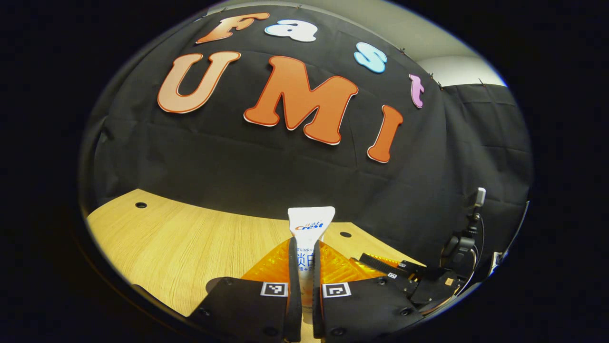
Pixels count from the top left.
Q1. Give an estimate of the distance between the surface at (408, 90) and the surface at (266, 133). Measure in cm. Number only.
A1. 86

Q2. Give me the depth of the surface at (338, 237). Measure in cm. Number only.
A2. 57

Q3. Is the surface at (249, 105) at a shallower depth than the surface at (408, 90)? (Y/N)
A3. Y

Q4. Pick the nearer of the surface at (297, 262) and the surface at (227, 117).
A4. surface at (297, 262)

